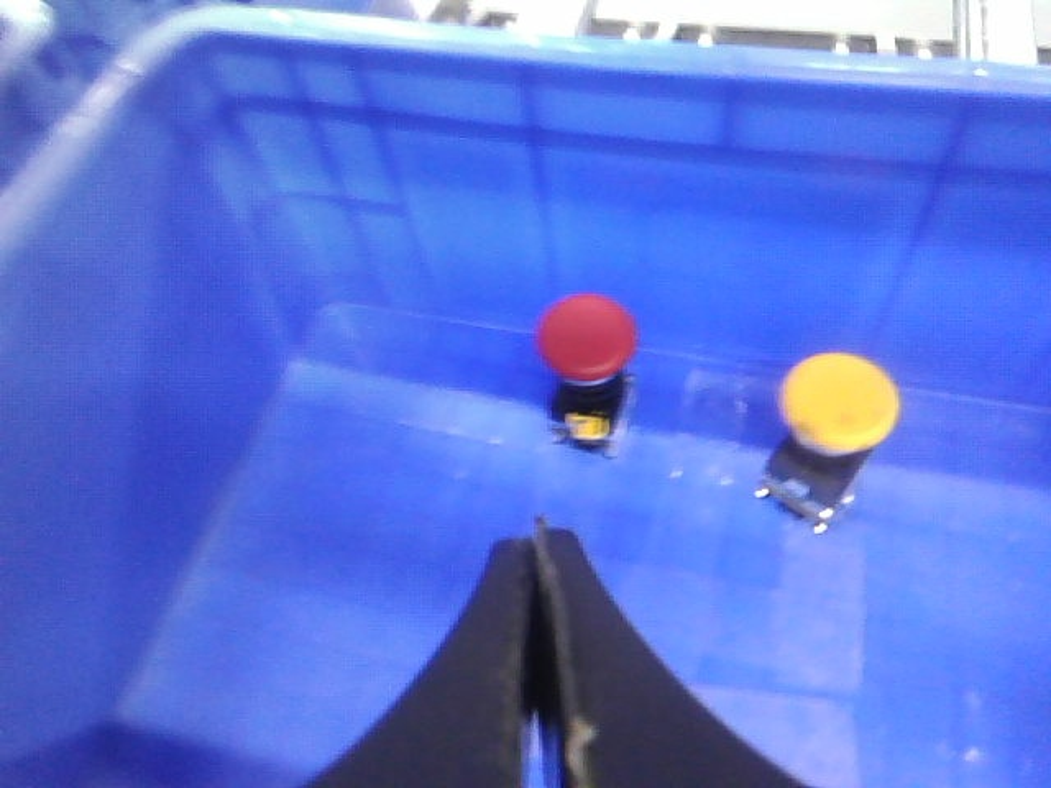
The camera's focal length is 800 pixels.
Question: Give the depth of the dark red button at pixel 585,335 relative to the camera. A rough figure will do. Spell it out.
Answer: Twelve inches

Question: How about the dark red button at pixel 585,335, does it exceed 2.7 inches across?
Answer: Nope

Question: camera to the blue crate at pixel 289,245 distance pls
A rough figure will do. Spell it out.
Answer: Fourteen inches

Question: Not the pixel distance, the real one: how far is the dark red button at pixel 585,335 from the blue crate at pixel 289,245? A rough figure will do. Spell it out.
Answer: Six inches

